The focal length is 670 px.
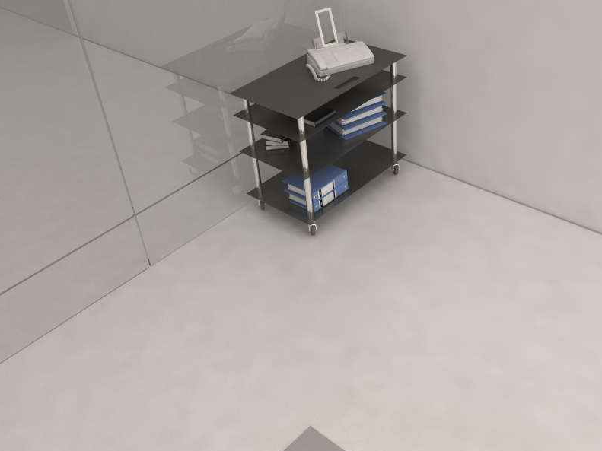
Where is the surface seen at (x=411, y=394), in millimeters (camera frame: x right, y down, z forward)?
(523, 800, 3190)

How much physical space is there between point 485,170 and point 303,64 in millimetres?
1358

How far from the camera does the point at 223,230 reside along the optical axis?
4.37m

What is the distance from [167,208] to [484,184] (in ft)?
6.73

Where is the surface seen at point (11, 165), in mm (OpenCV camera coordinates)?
(-1387, -287, 3232)

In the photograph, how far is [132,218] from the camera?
3893 millimetres

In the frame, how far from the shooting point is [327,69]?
404 centimetres

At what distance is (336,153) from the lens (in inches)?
162

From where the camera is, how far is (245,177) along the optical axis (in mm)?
4462

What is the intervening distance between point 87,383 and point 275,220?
1575 mm

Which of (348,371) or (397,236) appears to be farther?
(397,236)

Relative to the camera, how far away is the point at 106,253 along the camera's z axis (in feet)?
12.6

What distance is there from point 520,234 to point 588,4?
1.34 metres

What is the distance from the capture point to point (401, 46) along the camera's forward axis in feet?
14.3

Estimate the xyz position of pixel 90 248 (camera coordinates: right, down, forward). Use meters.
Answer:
(-1.17, 0.13, 3.75)

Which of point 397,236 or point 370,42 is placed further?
point 370,42

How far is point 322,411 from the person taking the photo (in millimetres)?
3159

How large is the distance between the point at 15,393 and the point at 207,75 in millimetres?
2005

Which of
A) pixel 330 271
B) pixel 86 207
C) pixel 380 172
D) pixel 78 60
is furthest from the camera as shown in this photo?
pixel 380 172

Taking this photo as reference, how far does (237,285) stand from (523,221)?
1.80m

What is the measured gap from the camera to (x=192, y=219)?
425cm

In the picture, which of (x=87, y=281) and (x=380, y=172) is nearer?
(x=87, y=281)

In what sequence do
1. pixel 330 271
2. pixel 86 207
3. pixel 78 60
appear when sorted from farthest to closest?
1. pixel 330 271
2. pixel 86 207
3. pixel 78 60
